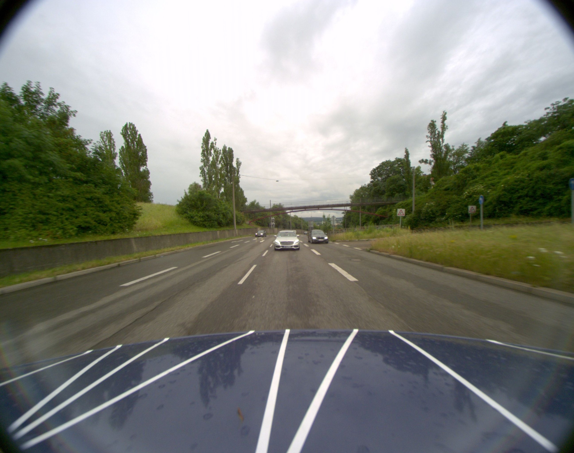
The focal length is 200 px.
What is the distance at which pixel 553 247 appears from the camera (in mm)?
5495

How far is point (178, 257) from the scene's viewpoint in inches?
506

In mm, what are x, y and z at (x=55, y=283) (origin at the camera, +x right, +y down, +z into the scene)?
(-7997, 1865, 6933)

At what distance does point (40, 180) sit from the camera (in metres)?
9.90

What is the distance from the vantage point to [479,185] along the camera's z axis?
27.0 m

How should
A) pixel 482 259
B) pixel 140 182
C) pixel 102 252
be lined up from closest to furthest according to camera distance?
1. pixel 482 259
2. pixel 102 252
3. pixel 140 182

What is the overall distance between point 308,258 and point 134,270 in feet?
27.4

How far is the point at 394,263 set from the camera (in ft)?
30.1

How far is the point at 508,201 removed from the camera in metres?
21.7

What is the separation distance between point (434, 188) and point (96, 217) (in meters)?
50.5

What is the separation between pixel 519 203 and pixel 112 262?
3396 cm

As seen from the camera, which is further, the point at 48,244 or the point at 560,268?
the point at 48,244

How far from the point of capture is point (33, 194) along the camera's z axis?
31.3 feet

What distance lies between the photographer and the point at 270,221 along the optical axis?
69.1 m

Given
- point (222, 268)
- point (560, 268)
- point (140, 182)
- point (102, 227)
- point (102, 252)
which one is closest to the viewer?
point (560, 268)

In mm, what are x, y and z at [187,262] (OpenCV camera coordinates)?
(-5456, 1815, 10953)

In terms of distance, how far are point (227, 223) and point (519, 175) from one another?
132ft

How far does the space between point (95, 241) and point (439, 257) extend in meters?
16.0

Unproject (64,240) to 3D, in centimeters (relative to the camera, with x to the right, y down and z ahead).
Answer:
(-1107, 58, 1000)

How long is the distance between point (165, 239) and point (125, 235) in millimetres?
2742

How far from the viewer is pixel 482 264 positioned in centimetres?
518

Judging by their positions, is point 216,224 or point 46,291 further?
point 216,224

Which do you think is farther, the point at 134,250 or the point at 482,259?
the point at 134,250
